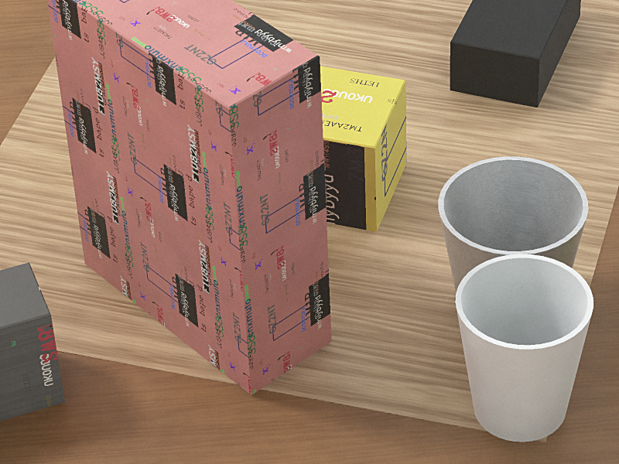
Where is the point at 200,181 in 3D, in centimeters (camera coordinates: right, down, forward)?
(-5.8, -2.7, 116.2)

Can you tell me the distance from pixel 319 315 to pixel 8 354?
7.06 inches

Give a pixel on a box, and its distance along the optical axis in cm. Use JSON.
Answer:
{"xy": [200, 174], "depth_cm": 115.7}

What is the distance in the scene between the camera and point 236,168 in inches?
44.42

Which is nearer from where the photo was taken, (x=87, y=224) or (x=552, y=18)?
(x=87, y=224)

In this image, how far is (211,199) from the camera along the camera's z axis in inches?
45.74

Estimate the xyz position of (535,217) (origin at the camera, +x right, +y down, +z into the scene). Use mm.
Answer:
(133, -8, 1279)

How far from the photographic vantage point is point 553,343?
1.145m

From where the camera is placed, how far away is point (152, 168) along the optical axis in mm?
1197

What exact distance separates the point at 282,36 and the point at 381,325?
0.708ft

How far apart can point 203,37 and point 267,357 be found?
7.74 inches

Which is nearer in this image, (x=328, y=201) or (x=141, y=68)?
(x=141, y=68)

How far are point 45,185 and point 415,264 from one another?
0.247 m

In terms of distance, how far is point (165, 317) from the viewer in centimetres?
127.7

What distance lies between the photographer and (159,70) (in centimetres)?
113.7

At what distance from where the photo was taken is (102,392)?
1247mm

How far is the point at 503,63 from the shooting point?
4.626 ft
